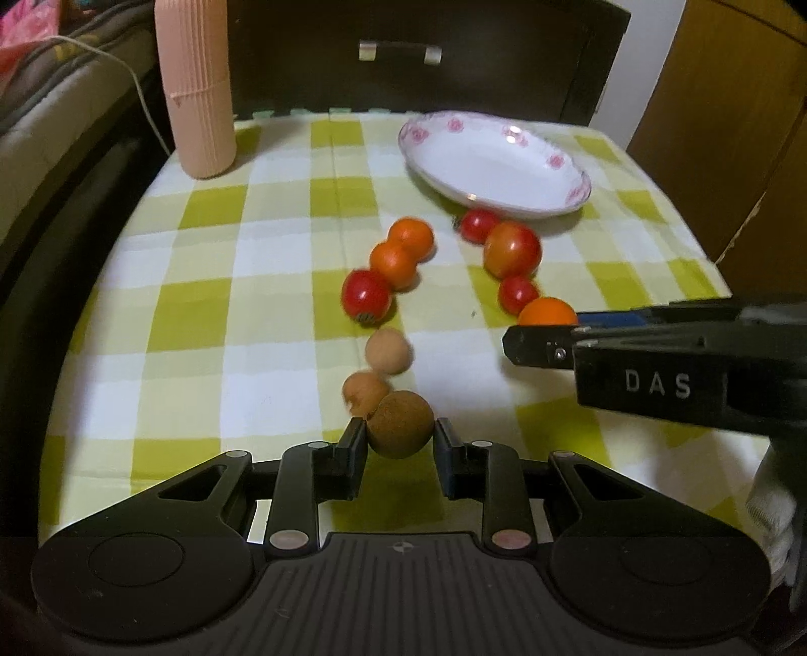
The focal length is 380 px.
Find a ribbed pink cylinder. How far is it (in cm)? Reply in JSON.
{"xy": [211, 147], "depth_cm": 27.0}
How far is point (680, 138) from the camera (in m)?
0.641
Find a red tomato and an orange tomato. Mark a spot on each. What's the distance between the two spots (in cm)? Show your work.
Red tomato: pixel (365, 290), depth ≈ 21.8 cm
Orange tomato: pixel (391, 258), depth ≈ 23.2 cm
Gap in the image plane ≈ 2.6 cm
Depth gap = 23.2 − 21.8 = 1.4 cm
Straight-line distance = √(gap in the image plane² + depth gap²) = √(2.6² + 1.4²) = 3.0 cm
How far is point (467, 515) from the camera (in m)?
0.178
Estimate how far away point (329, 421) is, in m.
0.197
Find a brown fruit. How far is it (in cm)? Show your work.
Pixel: (402, 424)
Edge pixels: (381, 455), (420, 397)
Size in pixels = √((420 − 381)² + (455 − 397)²) = 70 px
True size ≈ 2.9 cm
Depth = focal length × true size ÷ size in pixels = 380 × 2.9 ÷ 70 = 15.7 cm
